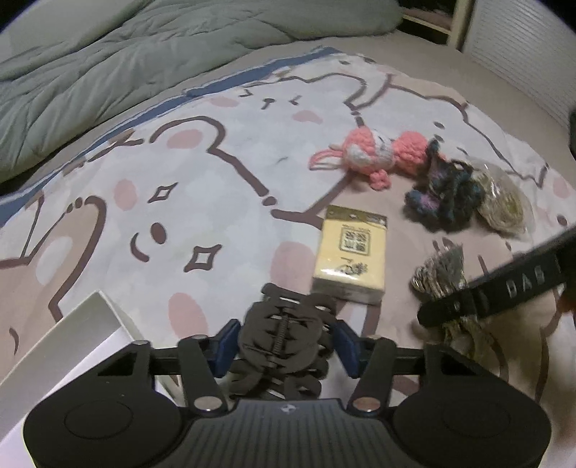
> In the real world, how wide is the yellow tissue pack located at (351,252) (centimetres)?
5.2 centimetres
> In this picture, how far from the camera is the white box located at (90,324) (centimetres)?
15.9 centimetres
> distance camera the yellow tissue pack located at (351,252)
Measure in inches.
7.6 inches
